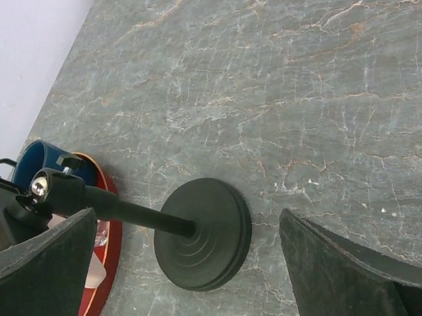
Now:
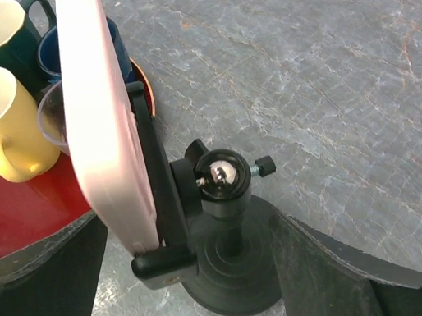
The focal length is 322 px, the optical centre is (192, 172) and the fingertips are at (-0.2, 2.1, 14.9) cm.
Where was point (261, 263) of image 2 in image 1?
[217, 226]
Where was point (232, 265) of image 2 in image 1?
[196, 242]
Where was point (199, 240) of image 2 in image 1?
[165, 246]
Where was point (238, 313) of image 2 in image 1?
[226, 278]
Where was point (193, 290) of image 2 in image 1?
[187, 284]
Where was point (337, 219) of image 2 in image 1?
[260, 151]
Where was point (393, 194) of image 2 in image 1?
[291, 97]
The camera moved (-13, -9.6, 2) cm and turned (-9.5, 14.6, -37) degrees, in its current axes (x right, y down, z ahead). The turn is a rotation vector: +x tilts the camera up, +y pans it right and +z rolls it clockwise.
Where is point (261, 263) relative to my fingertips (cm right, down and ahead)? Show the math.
Match in image 1: (217, 226)
Lens distortion: small
With the camera's turn undone = (217, 226) rotated by (9.5, -14.6, 37) degrees = (119, 154)
Shift in x = 119 - 261 = -142 px
Pixels from centre = 119 - 192 = -73 px
Depth = (focal length × move right - pixels from centre × move ahead) / shift = (322 × (-13) - (-73) × 2) / (-142) = (-4186 - (-146)) / (-142) = -4040 / (-142) = 28.5 cm
Right of the camera = (x - centre x) × depth / focal length = (261 - 192) × 28.5 / 322 = 6.1 cm
Down from the camera = (y - centre y) × depth / focal length = (263 - 172) × 28.5 / 322 = 8.1 cm
Offset = (right, down, depth) - fingertips = (6.1, 8.1, 28.5) - (-0.2, 2.1, 14.9) = (6.3, 6.0, 13.6) cm
Would closing now pinch that exact spot? no
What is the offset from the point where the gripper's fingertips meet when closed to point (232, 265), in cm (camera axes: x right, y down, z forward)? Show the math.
Match in image 1: (196, 242)
Lens distortion: small
With the camera's turn undone = (196, 242) rotated by (9.5, -14.6, 37) degrees = (91, 155)
Shift in x = 91 - 232 = -141 px
Pixels from centre = 91 - 192 = -101 px
Depth = (focal length × move right - pixels from centre × move ahead) / shift = (322 × (-13) - (-101) × 2) / (-141) = (-4186 - (-202)) / (-141) = -3984 / (-141) = 28.3 cm
Right of the camera = (x - centre x) × depth / focal length = (232 - 192) × 28.3 / 322 = 3.5 cm
Down from the camera = (y - centre y) × depth / focal length = (265 - 172) × 28.3 / 322 = 8.2 cm
Offset = (right, down, depth) - fingertips = (3.5, 8.2, 28.3) - (-0.2, 2.1, 14.9) = (3.7, 6.1, 13.4) cm
Would closing now pinch that exact spot? no
